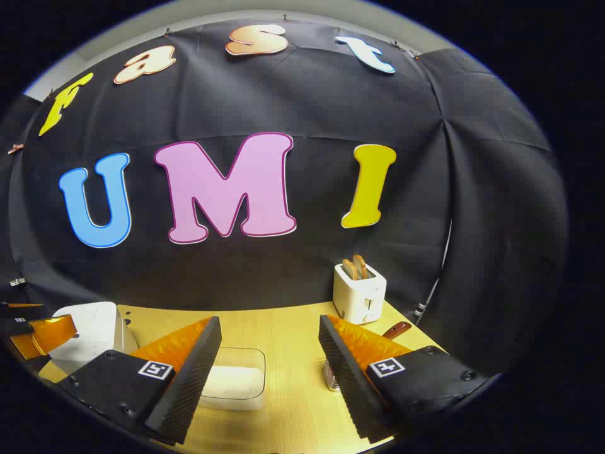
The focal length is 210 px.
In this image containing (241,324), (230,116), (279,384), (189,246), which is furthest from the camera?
(241,324)

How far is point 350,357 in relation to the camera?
3.35 inches

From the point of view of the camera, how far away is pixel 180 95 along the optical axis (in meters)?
0.334

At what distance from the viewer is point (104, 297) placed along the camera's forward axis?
44.8cm

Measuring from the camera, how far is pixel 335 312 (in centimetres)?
63.2

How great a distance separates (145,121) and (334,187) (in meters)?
0.557

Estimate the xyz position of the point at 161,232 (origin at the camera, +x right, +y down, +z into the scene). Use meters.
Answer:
(-0.379, 0.016, 0.450)

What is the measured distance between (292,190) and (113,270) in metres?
0.655

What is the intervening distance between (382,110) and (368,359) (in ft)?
2.288

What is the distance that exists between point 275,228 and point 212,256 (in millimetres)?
203

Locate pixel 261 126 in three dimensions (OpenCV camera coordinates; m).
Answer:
(-0.088, -0.282, 0.435)

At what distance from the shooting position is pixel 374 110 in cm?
50.6

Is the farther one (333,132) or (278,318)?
(278,318)

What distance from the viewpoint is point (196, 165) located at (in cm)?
41.5

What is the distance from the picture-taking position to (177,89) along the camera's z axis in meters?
0.322

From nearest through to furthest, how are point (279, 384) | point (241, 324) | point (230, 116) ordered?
point (279, 384) < point (230, 116) < point (241, 324)

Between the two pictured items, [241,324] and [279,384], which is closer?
[279,384]

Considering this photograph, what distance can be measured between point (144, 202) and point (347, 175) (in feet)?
1.859

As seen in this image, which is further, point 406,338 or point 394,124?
point 394,124

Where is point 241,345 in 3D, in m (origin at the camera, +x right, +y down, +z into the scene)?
(-0.154, 0.377, 0.455)

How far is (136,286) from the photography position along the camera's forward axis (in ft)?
1.590

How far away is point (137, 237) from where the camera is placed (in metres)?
0.430

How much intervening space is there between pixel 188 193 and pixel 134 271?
0.358 metres
